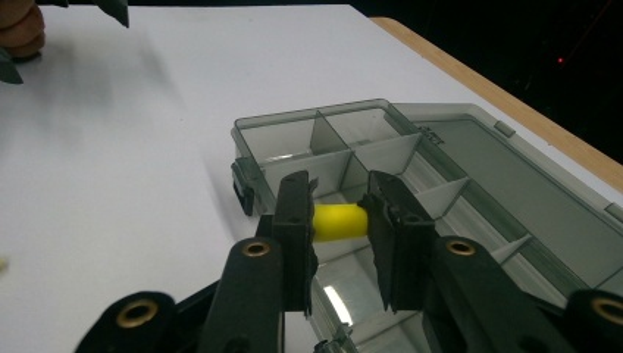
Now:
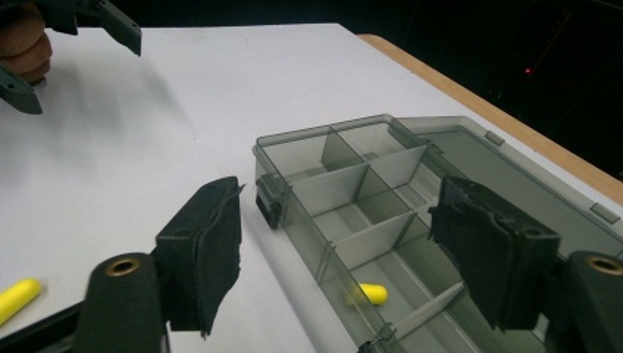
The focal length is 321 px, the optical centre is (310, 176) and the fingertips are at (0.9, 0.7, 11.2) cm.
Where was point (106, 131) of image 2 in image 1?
[96, 108]
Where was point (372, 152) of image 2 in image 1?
[367, 138]
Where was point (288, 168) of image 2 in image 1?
[275, 152]
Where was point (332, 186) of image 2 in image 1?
[313, 172]
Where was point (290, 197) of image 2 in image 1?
[261, 183]
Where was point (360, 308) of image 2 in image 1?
[320, 305]
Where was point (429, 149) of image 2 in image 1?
[424, 137]
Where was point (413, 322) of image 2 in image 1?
[379, 324]
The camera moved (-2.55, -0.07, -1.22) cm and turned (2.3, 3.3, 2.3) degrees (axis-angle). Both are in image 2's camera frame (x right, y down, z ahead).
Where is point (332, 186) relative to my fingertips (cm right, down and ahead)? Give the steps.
Match in image 1: (313, 172)
Lens distortion: small
Without the rotation = (313, 172) rotated by (-2.3, -3.3, -2.3) degrees = (295, 185)
Parallax in x = 295 - 332 = -37 px
Pixels from centre = 295 - 310 = -15 px
Depth = (focal length * move right - pixels from centre * move ahead) / parallax = (321 * (-2.55) - (-15) * (-1.22)) / (-37) = (-818.55 - 18.3) / (-37) = -836.85 / (-37) = 22.6 cm
Right of the camera = (x - centre x) * depth / focal length = (332 - 310) * 22.6 / 321 = 1.5 cm
Down from the camera = (y - centre y) * depth / focal length = (186 - 176) * 22.6 / 321 = 0.7 cm
Offset = (right, down, depth) - fingertips = (1.5, 0.7, 22.6) - (0.9, 0.7, 11.2) = (0.6, 0.0, 11.4) cm
Would closing now pinch that exact spot? no
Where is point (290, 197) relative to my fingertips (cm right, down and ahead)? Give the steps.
Match in image 1: (261, 183)
Lens distortion: small
Without the rotation = (261, 183) rotated by (-2.3, -3.3, -2.3) degrees = (242, 198)
Parallax in x = 242 - 290 = -48 px
Pixels from centre = 242 - 310 = -68 px
Depth = (focal length * move right - pixels from centre * move ahead) / parallax = (321 * (-2.55) - (-68) * (-1.22)) / (-48) = (-818.55 - 82.96) / (-48) = -901.51 / (-48) = 18.8 cm
Right of the camera = (x - centre x) * depth / focal length = (290 - 310) * 18.8 / 321 = -1.2 cm
Down from the camera = (y - centre y) * depth / focal length = (197 - 176) * 18.8 / 321 = 1.2 cm
Offset = (right, down, depth) - fingertips = (-1.2, 1.2, 18.8) - (0.9, 0.7, 11.2) = (-2.1, 0.5, 7.6) cm
Would closing now pinch that exact spot? no
